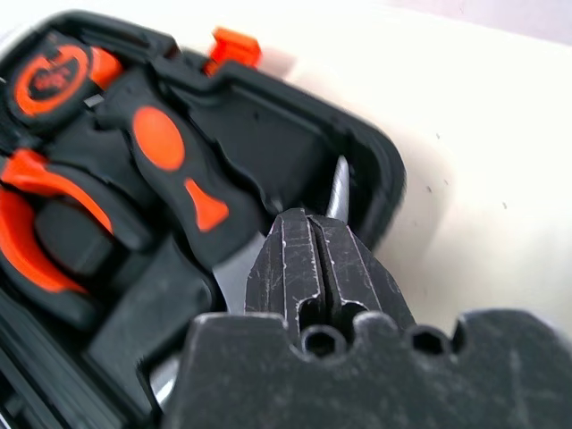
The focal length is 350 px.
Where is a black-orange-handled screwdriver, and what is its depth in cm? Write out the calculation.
Location: (52, 105)
Endpoints: (23, 123), (89, 46)
Size in the image = √((89 - 23)² + (123 - 46)²) = 101 px
True size ≈ 4.7 cm
Depth = focal length · true size / size in the image = 350 · 4.7 / 101 = 16.3 cm
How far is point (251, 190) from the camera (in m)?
0.128
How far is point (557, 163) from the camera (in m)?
0.170
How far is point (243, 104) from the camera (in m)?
0.139
